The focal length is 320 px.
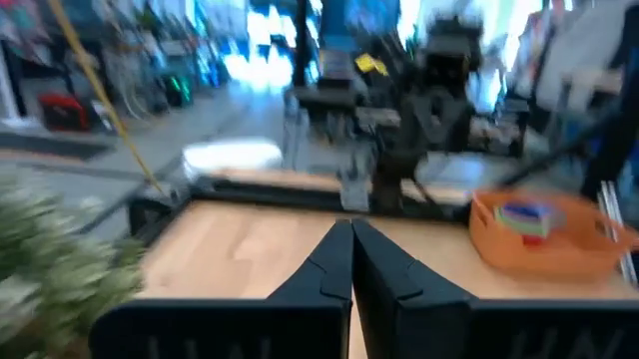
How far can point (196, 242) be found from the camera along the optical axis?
1.632ft

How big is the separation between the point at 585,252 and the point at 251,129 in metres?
3.846

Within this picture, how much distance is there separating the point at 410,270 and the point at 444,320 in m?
0.029

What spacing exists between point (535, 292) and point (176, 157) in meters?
3.114

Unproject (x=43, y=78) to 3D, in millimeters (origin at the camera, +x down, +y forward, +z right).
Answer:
(-1185, 3617, -3151)

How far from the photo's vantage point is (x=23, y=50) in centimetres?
343.5

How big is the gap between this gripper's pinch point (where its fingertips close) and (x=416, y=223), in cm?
51.7

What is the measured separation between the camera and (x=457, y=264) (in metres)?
0.493

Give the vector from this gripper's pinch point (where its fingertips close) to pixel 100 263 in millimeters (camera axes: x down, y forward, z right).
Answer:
(26, 67, -132)

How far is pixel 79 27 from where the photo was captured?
142.98 inches

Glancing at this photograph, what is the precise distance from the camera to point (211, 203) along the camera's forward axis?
0.607 metres

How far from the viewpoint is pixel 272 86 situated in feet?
16.539

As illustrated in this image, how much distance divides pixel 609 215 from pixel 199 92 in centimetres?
556.9

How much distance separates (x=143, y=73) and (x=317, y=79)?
13.793 feet

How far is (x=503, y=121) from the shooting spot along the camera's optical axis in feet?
1.143

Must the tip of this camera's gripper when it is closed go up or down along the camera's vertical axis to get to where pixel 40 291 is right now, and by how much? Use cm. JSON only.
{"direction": "down", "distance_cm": 3.0}

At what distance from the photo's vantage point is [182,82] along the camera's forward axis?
4.679 m

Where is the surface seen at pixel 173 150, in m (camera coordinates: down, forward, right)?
(-0.326, 3.201, -1.478)

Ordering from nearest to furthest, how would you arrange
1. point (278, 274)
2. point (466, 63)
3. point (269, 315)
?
point (269, 315)
point (466, 63)
point (278, 274)

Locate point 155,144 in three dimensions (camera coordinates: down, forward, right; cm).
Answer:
(-39.9, 331.0, -171.6)

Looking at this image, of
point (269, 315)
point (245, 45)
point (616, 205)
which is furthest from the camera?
point (245, 45)

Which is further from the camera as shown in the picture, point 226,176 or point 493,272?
point 226,176

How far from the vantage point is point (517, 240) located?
1.515 feet

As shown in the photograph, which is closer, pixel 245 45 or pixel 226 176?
pixel 226 176

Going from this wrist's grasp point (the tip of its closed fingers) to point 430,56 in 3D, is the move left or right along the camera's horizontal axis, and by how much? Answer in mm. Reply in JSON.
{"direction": "right", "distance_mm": 107}

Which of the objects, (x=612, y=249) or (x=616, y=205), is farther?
(x=616, y=205)

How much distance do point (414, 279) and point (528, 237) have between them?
50.1 cm
